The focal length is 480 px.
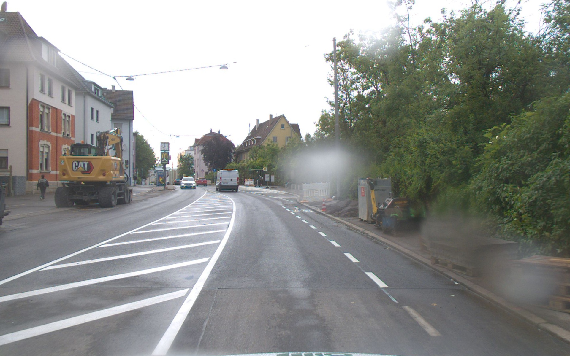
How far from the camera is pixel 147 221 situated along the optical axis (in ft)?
54.6

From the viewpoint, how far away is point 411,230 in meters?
12.2

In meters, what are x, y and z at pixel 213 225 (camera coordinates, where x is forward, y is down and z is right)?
(15.44, 1.53, -2.45)

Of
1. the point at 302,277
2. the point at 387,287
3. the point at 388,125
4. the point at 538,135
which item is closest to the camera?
the point at 387,287

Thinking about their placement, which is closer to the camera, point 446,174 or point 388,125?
point 446,174

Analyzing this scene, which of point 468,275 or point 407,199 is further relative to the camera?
point 407,199

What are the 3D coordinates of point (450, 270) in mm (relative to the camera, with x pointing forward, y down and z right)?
(7807, 1481, 2613)

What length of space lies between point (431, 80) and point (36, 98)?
104 ft

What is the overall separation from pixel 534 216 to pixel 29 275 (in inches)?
325

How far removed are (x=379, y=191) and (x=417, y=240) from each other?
4.28m

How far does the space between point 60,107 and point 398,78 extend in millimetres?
31044

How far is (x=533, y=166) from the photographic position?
935 centimetres

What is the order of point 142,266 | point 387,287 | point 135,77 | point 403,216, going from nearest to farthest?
point 387,287 < point 142,266 < point 403,216 < point 135,77

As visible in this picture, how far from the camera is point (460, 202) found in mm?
12170

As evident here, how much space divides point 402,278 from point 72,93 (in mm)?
45868

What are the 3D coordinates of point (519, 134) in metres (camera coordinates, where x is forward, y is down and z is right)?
(9.84, -0.79, 4.71)

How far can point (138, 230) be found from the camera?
13792 millimetres

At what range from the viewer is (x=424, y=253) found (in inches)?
375

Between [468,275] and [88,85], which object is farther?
[88,85]

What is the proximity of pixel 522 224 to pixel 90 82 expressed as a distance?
182 ft

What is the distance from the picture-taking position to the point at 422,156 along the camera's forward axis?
14.8 m

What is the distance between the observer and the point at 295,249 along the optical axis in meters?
10.2

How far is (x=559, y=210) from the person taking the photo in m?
7.24
